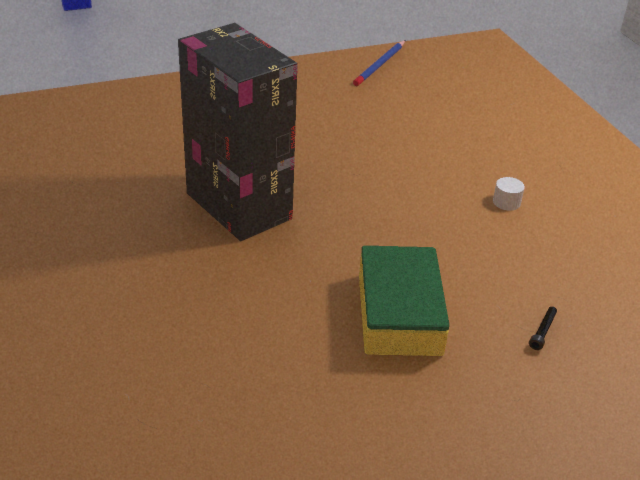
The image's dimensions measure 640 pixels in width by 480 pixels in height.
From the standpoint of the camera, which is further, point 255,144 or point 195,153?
point 195,153

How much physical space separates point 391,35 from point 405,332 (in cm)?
210.5

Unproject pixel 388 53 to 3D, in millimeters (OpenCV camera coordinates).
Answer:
(87, -237, 1150)

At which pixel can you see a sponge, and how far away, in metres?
[402,301], 0.744 metres

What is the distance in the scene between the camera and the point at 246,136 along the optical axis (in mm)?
784

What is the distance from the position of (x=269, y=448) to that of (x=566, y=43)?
2322 mm

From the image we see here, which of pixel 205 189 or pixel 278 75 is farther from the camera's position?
pixel 205 189

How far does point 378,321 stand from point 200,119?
0.255 meters

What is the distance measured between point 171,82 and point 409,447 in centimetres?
59.0

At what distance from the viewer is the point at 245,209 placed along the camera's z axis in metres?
0.832

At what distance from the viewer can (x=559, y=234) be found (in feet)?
2.898

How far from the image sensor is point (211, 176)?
2.787 feet

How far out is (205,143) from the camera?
83.4 cm

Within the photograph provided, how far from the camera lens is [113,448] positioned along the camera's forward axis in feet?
2.160

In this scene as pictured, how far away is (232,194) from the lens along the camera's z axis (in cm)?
82.9

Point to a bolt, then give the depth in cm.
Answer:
(542, 329), 76.3 cm

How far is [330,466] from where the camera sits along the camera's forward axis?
0.654 metres

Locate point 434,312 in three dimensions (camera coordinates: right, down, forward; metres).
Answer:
(0.093, 0.059, 0.735)
